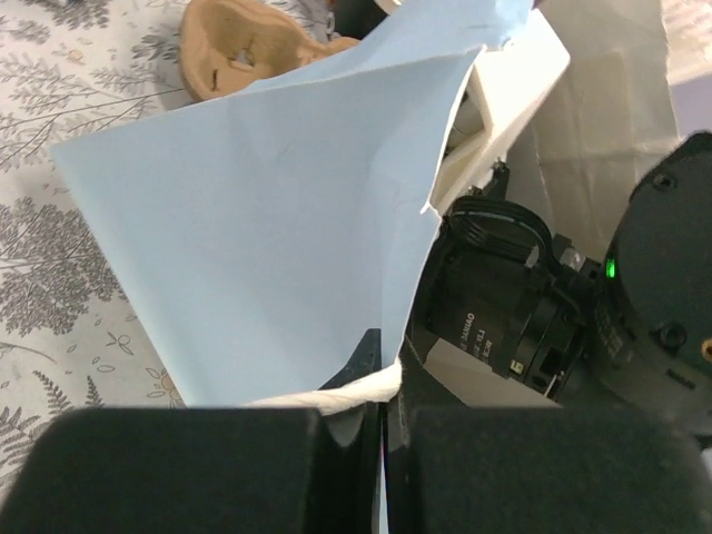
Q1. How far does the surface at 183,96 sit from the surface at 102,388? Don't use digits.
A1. twenty-three centimetres

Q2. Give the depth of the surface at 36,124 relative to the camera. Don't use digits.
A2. thirty-four centimetres

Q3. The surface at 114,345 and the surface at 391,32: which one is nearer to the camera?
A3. the surface at 391,32

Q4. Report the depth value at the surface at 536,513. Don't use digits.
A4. three centimetres

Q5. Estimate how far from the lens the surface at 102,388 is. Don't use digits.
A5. thirty-two centimetres

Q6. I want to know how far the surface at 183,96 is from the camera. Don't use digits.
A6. forty centimetres

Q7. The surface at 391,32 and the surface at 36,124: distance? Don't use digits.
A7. thirty-one centimetres

